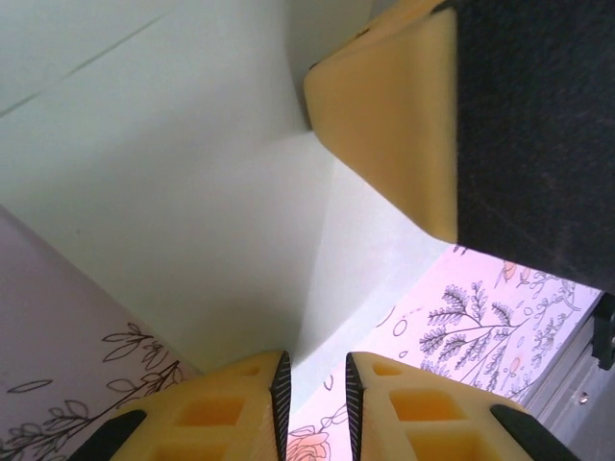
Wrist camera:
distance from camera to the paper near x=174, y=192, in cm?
~7.0 centimetres
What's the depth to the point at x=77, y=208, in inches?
~2.4 inches
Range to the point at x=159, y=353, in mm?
~77 millimetres
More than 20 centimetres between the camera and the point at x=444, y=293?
no
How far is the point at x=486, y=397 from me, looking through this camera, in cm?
~6.7 centimetres
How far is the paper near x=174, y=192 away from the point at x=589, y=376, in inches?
~13.5 inches
